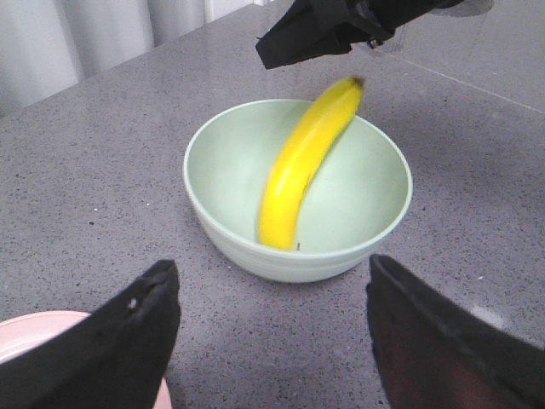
**Question:** Between the yellow banana at (302, 159) and the spot at pixel (41, 317), how far is it? In mm, please.
**Answer:** 244mm

**Question:** Between the spot at pixel (209, 90) and the spot at pixel (176, 322), how far is it? In mm, please.
**Answer:** 520mm

**Question:** Between the spot at pixel (139, 239) and the spot at pixel (527, 109), how far is it? In mm, please.
**Answer:** 565mm

**Question:** Between the spot at pixel (80, 149) and the spot at pixel (388, 367), how far is it? In mm, please.
**Answer:** 468mm

**Question:** How far away does the yellow banana at (302, 159) sit from the point where this was shot? In mm, please.
**Answer:** 375mm

**Question:** Which is the closer of the two, the spot at pixel (80, 149) or the spot at pixel (176, 322)?
**Answer:** The spot at pixel (176, 322)

